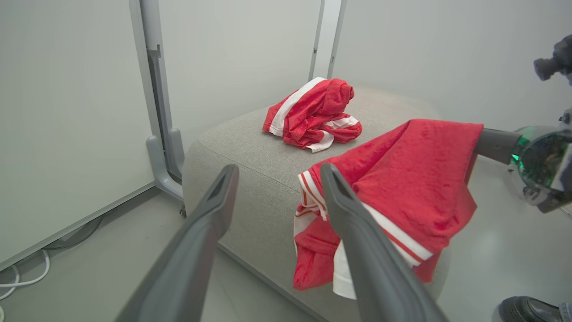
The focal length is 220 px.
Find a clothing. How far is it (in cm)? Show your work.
Position in the image: (309, 120)
Edge pixels: (265, 131), (346, 105)
Apparent size = √((346 − 265)² + (131 − 105)²) = 85 px
True size ≈ 17.6 cm
Depth = focal length × true size / apparent size = 220 × 17.6 / 85 = 45.6 cm
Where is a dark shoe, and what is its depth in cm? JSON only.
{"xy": [521, 309], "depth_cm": 50.6}
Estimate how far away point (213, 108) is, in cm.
88.0
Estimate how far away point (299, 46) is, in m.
1.29
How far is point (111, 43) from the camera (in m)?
0.51
